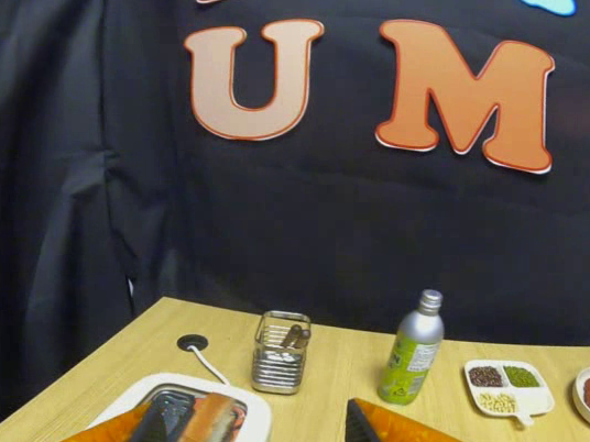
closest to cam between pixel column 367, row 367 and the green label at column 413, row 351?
The green label at column 413, row 351.
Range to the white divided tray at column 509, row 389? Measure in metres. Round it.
Approx. 0.45 m.
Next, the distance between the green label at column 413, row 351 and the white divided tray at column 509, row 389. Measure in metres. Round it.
Approx. 0.23 m.
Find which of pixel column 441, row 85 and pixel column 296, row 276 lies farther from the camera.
Pixel column 296, row 276.
